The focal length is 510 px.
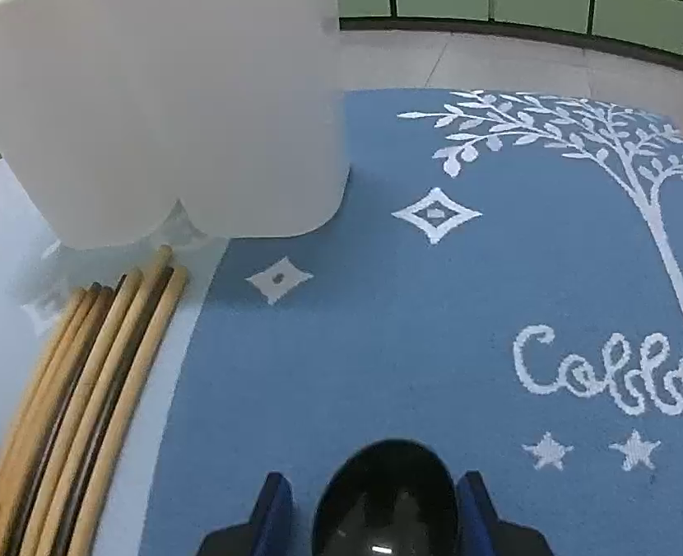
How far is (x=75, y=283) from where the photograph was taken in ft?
0.66

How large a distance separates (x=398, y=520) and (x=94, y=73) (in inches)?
6.59

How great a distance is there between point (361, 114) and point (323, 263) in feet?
0.36

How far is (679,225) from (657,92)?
61.83 inches

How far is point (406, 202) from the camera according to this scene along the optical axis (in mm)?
200

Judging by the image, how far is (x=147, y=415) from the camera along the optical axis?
148mm

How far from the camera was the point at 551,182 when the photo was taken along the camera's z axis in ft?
0.65

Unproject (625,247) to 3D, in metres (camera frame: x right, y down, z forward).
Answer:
(0.106, -0.015, 0.169)

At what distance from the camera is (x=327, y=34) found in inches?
5.97

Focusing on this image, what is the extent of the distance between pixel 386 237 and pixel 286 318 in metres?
0.05

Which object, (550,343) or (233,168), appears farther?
(233,168)

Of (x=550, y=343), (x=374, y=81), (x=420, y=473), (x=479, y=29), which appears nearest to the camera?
(x=420, y=473)

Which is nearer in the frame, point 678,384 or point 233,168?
point 678,384

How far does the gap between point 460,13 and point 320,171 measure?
72.72 inches

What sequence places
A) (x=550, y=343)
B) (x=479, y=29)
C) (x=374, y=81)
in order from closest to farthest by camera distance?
(x=550, y=343), (x=374, y=81), (x=479, y=29)

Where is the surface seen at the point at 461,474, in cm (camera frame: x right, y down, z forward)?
(3.1, 5.0, 12.1)

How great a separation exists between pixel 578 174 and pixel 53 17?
21.2 centimetres

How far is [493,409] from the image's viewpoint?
0.435ft

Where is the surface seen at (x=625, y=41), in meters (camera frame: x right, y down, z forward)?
(1.007, -0.923, 1.503)

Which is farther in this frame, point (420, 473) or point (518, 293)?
point (518, 293)

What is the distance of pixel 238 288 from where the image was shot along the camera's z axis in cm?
17.9

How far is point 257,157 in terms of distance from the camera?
0.555 feet

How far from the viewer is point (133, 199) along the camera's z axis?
198 millimetres
